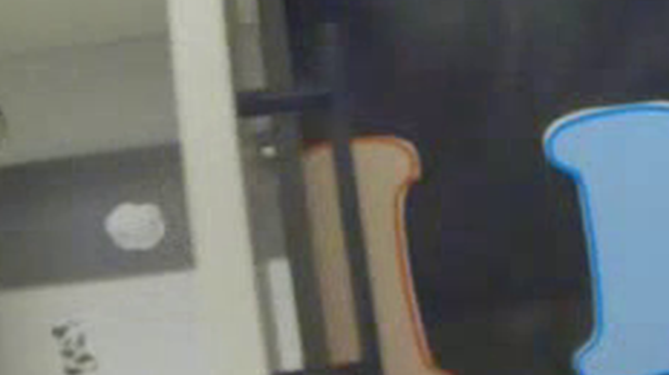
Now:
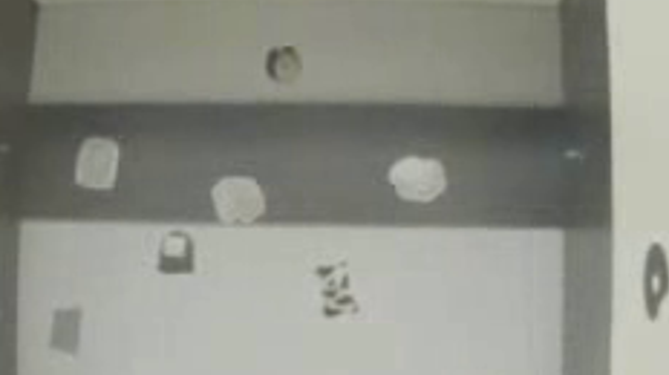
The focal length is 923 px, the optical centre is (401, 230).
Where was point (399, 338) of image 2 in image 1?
out of view
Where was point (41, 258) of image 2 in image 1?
out of view
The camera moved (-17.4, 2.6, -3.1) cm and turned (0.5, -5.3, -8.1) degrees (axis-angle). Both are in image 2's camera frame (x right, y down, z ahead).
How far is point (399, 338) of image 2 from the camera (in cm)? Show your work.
Same point in image 1: out of view, so can't triangulate
Depth by eye ≈ 82.7 cm
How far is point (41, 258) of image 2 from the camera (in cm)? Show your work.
Same point in image 1: out of view, so can't triangulate
Depth by eye ≈ 83.1 cm
